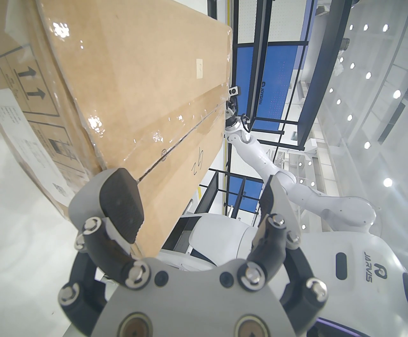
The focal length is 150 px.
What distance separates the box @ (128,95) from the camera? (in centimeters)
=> roughly 9.5 cm
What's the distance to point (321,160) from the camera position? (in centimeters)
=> roughly 408.8 cm
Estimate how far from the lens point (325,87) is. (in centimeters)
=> roughly 68.1 cm
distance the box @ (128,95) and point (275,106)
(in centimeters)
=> roughly 309.7 cm
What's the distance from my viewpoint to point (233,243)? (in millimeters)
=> roughly 514 mm
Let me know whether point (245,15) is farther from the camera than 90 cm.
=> yes
